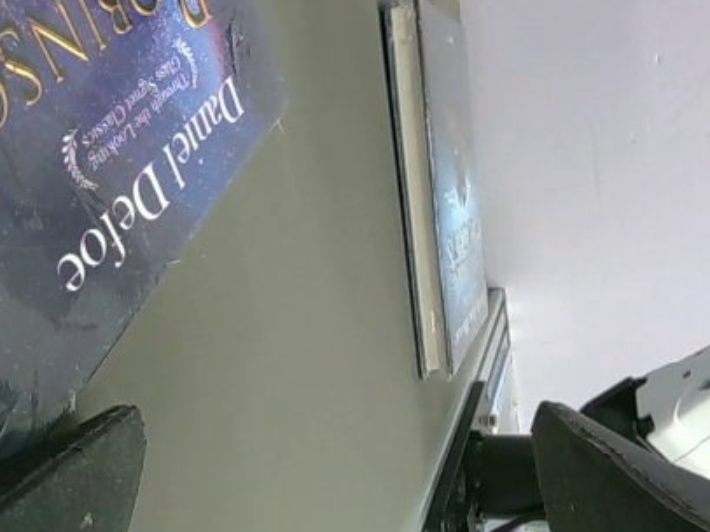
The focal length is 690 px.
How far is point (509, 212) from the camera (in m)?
0.747
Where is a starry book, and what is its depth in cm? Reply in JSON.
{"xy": [18, 98], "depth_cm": 11.3}
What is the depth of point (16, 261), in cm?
11.2
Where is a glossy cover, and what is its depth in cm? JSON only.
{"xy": [443, 34], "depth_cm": 42.7}
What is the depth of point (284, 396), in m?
0.249
